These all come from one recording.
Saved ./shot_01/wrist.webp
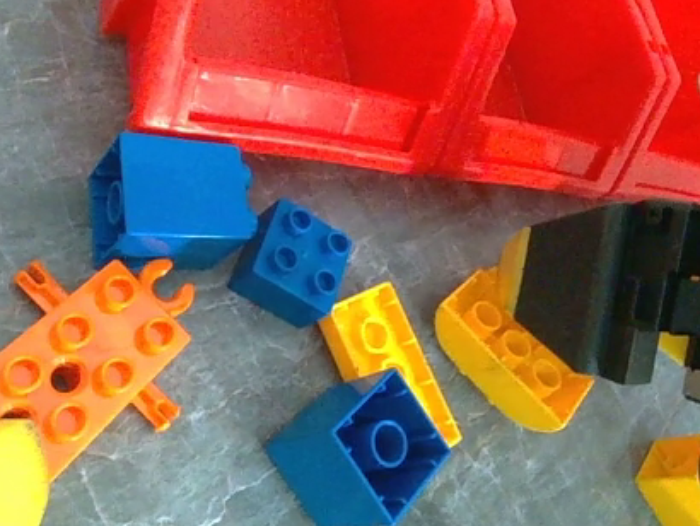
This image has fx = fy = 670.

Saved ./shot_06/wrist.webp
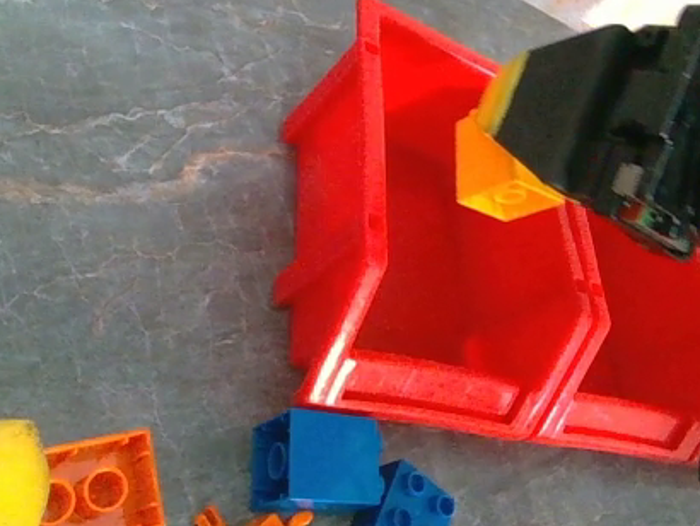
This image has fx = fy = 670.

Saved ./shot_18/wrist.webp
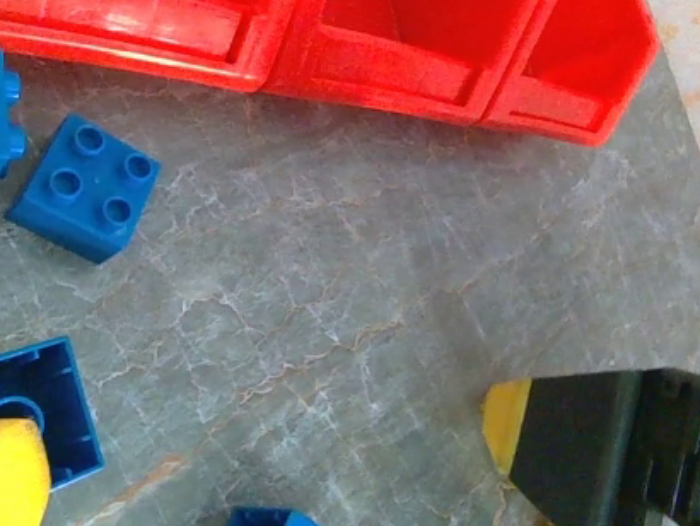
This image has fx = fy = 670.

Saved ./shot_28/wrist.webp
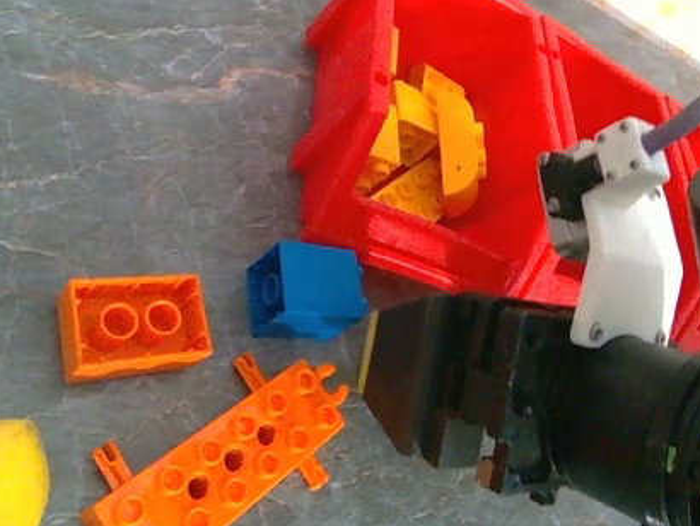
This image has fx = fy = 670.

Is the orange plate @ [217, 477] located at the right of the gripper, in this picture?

No

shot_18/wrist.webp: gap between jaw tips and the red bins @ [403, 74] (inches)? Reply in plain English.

The red bins @ [403, 74] is 8.1 inches away.

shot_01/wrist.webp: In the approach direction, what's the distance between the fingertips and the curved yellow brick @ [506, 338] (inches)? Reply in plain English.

Estimated 6.0 inches.

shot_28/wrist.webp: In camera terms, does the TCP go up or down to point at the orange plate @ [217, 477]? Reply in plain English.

Looks like down.

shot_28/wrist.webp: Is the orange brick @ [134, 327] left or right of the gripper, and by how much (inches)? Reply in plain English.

For the orange brick @ [134, 327]: 3.3 inches to the left.

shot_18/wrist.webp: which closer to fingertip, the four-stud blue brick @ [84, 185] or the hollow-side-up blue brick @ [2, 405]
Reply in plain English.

The hollow-side-up blue brick is nearer.

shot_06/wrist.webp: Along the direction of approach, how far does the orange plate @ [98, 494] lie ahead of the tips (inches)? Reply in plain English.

3.1 inches forward.

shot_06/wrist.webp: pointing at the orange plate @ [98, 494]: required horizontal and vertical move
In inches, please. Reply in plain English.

The move is 3.4 inches to the left and 4.0 inches down.

